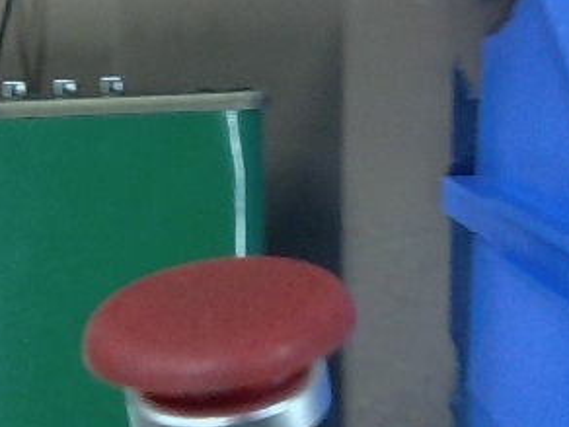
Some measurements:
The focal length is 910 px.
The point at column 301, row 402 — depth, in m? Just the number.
0.136
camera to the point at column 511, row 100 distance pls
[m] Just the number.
0.324
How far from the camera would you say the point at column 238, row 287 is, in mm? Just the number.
151
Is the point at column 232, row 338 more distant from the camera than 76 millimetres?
yes
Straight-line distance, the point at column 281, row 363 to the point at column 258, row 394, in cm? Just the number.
0.6
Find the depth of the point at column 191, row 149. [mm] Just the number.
271
